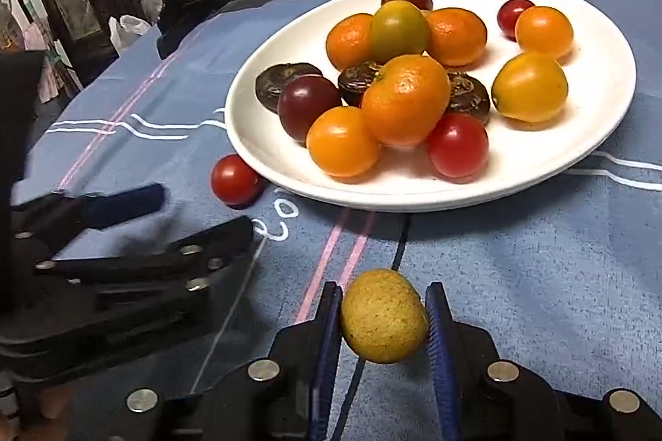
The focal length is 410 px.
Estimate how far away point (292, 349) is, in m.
0.088
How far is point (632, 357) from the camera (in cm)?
12.5
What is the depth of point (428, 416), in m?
0.131
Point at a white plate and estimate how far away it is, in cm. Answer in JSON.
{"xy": [600, 133], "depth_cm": 15.8}
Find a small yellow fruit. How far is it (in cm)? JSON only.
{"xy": [384, 315], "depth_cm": 10.4}
